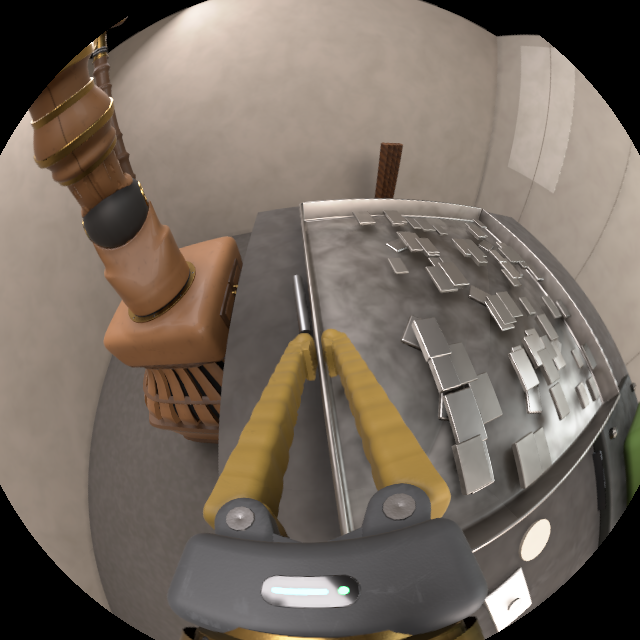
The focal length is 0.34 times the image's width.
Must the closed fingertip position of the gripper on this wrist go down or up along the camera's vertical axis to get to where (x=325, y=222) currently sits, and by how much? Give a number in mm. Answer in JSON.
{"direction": "up", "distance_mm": 283}

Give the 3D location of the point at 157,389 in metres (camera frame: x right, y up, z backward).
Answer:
(-0.505, -0.216, -0.518)

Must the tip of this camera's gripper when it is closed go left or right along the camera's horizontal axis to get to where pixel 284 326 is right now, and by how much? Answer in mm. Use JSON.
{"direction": "left", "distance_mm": 53}

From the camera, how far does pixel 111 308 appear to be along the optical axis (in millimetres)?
1181

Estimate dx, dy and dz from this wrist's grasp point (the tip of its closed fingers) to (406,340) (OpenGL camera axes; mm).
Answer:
(120, 5, -51)

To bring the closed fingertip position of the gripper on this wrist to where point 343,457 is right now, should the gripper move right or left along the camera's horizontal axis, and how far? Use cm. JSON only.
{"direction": "right", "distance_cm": 2.6}

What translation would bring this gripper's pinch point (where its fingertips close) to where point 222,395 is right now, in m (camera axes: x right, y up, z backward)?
(-0.131, -0.069, -0.028)

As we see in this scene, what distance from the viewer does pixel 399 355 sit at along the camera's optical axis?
27.8cm

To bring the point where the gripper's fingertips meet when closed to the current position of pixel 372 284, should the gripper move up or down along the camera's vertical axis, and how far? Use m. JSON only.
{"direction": "up", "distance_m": 0.095}

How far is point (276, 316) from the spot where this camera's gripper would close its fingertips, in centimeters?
13.4

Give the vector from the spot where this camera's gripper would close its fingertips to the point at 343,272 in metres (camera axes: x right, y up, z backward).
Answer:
(0.044, 0.120, -0.157)

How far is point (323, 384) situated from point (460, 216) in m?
0.68

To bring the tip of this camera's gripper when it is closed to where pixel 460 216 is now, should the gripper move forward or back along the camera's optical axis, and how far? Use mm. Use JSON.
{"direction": "forward", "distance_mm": 303}

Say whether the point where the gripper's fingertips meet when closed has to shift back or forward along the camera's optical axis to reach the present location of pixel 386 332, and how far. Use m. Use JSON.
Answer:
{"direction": "forward", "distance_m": 0.071}

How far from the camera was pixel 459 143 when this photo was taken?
1303 mm

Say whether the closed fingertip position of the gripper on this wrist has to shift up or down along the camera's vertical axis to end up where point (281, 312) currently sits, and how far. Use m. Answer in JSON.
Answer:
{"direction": "up", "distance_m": 0.045}

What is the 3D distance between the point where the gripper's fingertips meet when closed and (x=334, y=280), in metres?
0.18

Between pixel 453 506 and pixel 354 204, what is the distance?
2.054ft

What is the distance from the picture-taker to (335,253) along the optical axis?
42.7cm

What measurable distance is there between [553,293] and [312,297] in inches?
23.20
